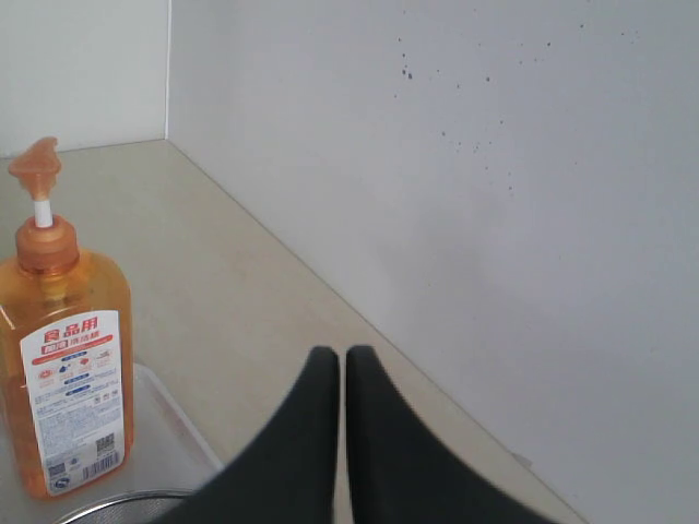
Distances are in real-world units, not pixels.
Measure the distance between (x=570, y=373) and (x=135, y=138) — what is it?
83.8cm

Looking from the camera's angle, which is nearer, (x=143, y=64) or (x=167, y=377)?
(x=167, y=377)

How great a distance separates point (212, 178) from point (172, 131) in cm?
15.6

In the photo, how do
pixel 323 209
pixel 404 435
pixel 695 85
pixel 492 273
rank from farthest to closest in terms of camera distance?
pixel 323 209 > pixel 492 273 > pixel 695 85 > pixel 404 435

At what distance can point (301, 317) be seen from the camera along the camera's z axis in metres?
0.70

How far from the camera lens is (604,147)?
45.8cm

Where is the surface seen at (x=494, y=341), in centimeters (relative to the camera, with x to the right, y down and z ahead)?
(15.8, 11.0, 58.0)

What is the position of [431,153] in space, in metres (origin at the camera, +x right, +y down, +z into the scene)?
(0.092, -0.094, 0.589)

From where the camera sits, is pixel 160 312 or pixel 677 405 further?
pixel 160 312

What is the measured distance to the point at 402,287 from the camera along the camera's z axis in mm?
664

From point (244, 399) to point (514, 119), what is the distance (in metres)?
0.40

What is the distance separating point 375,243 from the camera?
0.68 metres

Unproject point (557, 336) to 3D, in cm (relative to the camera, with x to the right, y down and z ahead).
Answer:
(20.4, 9.5, 52.6)

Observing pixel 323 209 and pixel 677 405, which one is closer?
pixel 677 405

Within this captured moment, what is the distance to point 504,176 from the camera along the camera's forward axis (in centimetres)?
53.2

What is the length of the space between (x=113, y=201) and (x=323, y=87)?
0.39m

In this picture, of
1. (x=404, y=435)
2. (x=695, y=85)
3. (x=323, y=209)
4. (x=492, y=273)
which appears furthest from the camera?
(x=323, y=209)

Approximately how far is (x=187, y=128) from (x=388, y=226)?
502 millimetres

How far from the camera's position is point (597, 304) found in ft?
1.61

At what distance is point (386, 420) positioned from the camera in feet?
0.27

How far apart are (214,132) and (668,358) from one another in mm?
732

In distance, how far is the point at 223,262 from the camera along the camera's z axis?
765mm

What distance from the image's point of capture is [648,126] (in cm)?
43.1
